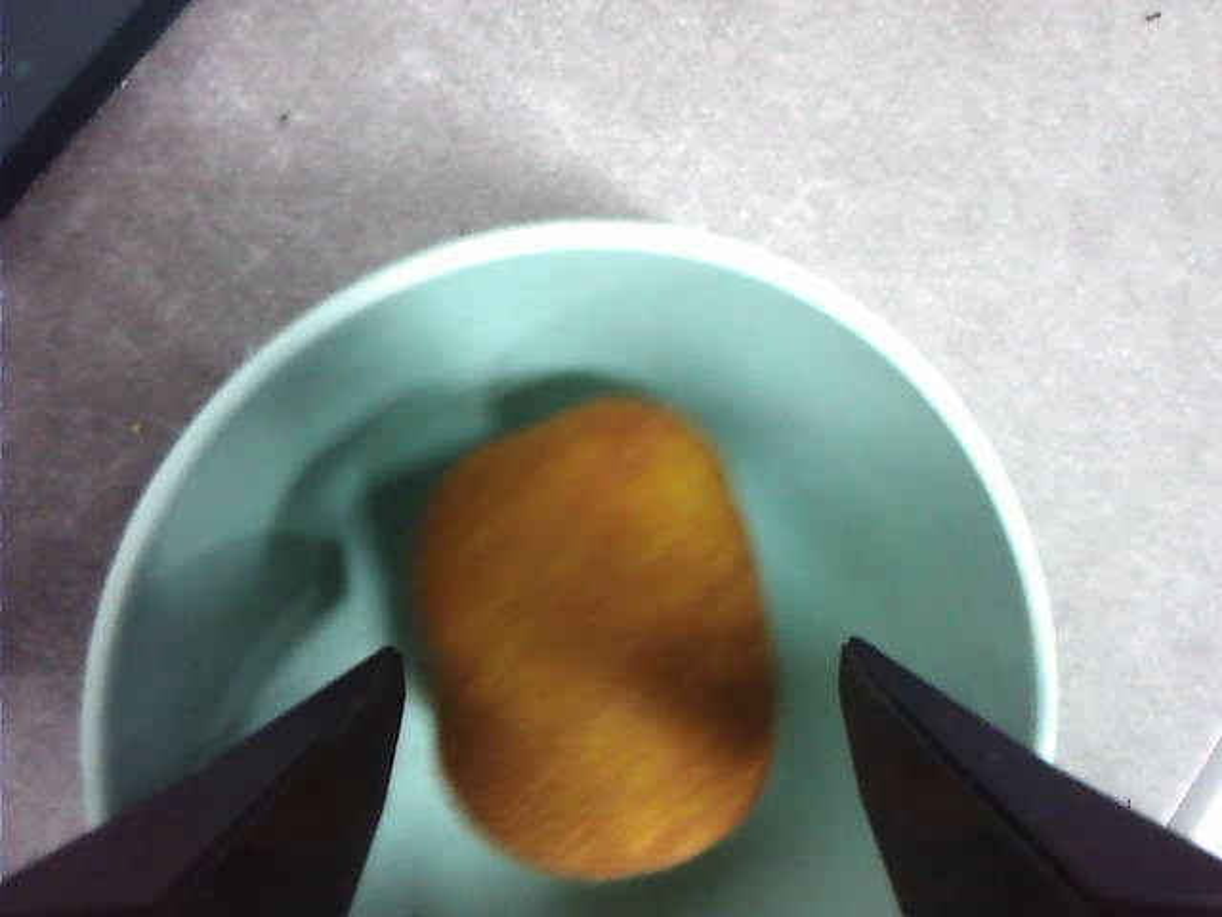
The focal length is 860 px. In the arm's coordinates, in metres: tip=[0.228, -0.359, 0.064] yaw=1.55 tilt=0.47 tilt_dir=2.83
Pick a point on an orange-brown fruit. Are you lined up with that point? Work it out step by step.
Orange-brown fruit: pixel (590, 631)
Where the gripper would land: (632, 668)
Gap right in the image ≈ -0.006 m
Gap up in the image ≈ 0.006 m
Image right, in the arm's axes = (cos(yaw), sin(yaw)) = (cos(1.55), sin(1.55)) = (0.021, 1.000)
Image up, in the arm's axes = (-sin(yaw), cos(yaw)) = (-1.000, 0.021)
Move = gap right · image right + gap up · image up = -0.006 · (0.021, 1.000) + 0.006 · (-1.000, 0.021) = (-0.006, -0.006) m
New position = tip + move = (0.228, -0.359) + (-0.006, -0.006) = (0.222, -0.365) m
Distance to move = √((-0.006)² + (-0.006)²) = 0.008 m
Lined up (within 0.02 m)? 0.008 < 0.02, so yes
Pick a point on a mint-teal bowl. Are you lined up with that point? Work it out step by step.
Mint-teal bowl: pixel (917, 438)
Where the gripper would land: (632, 668)
Gap right in the image ≈ 0.039 m
Gap up in the image ≈ 0.032 m
Image right, in the arm's axes = (cos(yaw), sin(yaw)) = (cos(1.55), sin(1.55)) = (0.021, 1.000)
Image up, in the arm's axes = (-sin(yaw), cos(yaw)) = (-1.000, 0.021)
Move = gap right · image right + gap up · image up = 0.039 · (0.021, 1.000) + 0.032 · (-1.000, 0.021) = (-0.031, 0.040) m
New position = tip + move = (0.228, -0.359) + (-0.031, 0.040) = (0.197, -0.319) m
Distance to move = √((-0.031)² + 0.040²) = 0.051 m
Lined up (within 0.02 m)? 0.051 ≥ 0.02, so no
